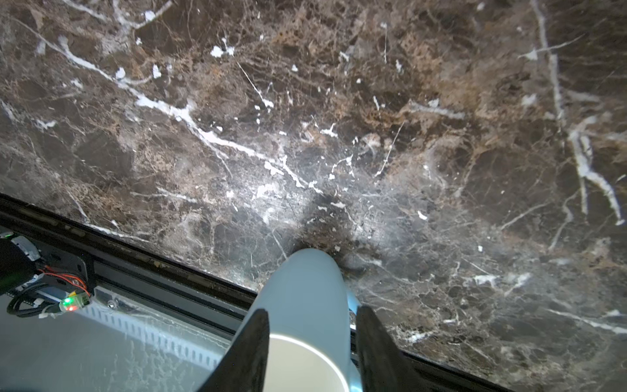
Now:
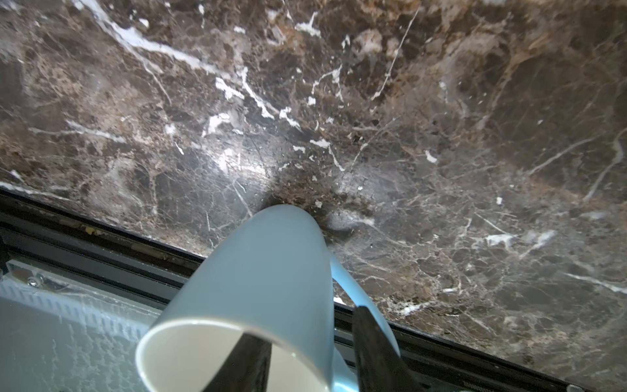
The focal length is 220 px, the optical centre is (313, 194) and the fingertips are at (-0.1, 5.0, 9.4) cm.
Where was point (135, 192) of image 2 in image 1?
[198, 237]
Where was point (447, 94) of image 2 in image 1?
[429, 173]
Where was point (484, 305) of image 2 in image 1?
[480, 336]
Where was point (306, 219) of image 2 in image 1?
[329, 261]
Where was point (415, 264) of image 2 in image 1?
[417, 298]
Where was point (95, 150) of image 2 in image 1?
[174, 207]
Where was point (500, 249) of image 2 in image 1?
[487, 287]
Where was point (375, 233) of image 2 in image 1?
[383, 272]
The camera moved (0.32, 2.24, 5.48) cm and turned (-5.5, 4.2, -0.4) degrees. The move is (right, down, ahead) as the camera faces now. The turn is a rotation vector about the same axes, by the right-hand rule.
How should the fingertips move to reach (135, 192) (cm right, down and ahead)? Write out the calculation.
Match in image 1: (198, 237)
Lens distortion: small
Without the rotation = (198, 237) rotated by (5.5, -4.2, 0.4) degrees = (178, 216)
Shift in x = 178 - 135 = 43 px
Pixels from centre = 178 - 313 = -135 px
Depth = (focal length × move right - pixels from centre × move ahead) / shift = (220 × 0.32 - (-135) × 5.48) / 43 = (70.4 - (-739.8)) / 43 = 810.2 / 43 = 18.8 cm
Right of the camera = (x - centre x) × depth / focal length = (135 - 313) × 18.8 / 220 = -15.2 cm
Down from the camera = (y - centre y) × depth / focal length = (192 - 194) × 18.8 / 220 = -0.2 cm
From the fingertips = (right, down, depth) - fingertips = (-15.2, -0.2, 18.8) - (-0.1, 5.0, 9.4) = (-15.1, -5.2, 9.4) cm
Between the fingers? no
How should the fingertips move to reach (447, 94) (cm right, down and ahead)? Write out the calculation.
Match in image 1: (429, 173)
Lens distortion: small
Without the rotation = (429, 173) rotated by (5.5, -4.2, 0.4) degrees = (411, 153)
Shift in y = 153 - 94 = 59 px
Pixels from centre = 153 - 194 = -41 px
Depth = (focal length × move down - pixels from centre × move ahead) / shift = (220 × 2.24 - (-41) × 5.48) / 59 = (492.8 - (-224.68)) / 59 = 717.48 / 59 = 12.2 cm
Right of the camera ≈ 7.4 cm
Down from the camera ≈ -5.2 cm
From the fingertips = (right, down, depth) - fingertips = (7.4, -5.2, 12.2) - (-0.1, 5.0, 9.4) = (7.5, -10.2, 2.8) cm
Between the fingers? no
